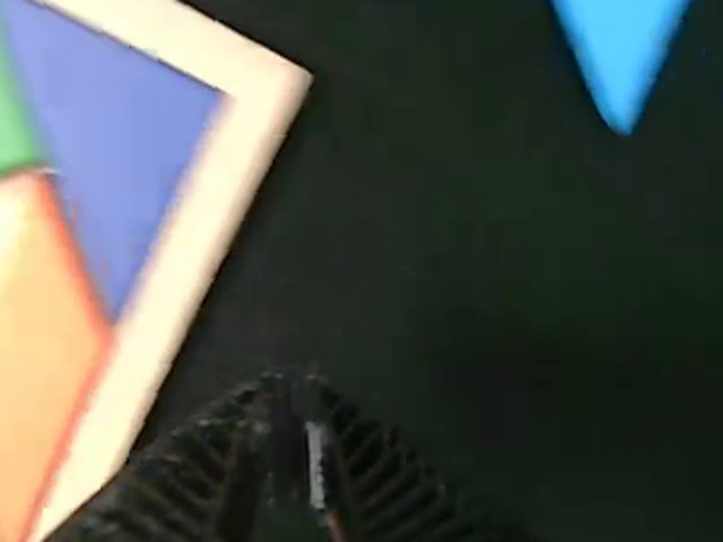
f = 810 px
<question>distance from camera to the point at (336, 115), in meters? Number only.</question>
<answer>0.161</answer>
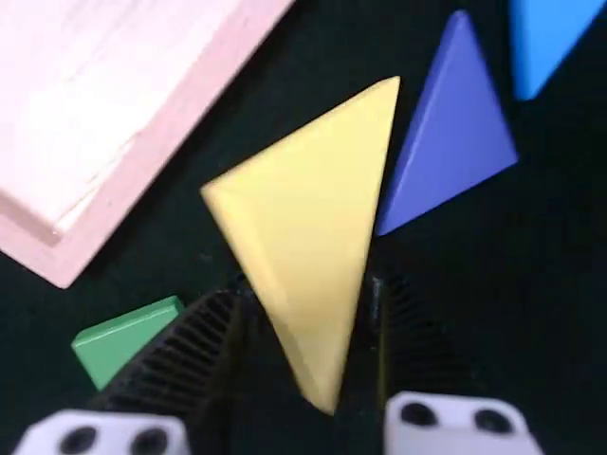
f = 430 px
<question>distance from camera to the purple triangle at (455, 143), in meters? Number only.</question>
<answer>0.134</answer>
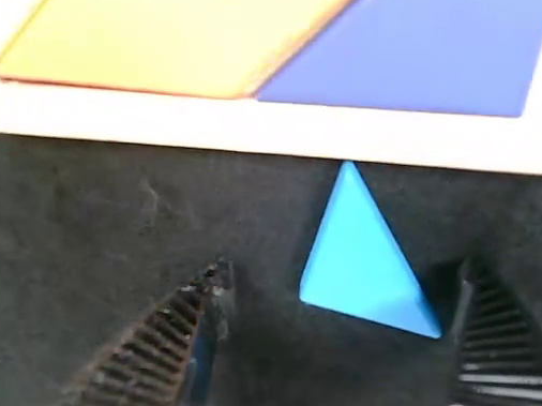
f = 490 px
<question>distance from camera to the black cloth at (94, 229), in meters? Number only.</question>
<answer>0.122</answer>
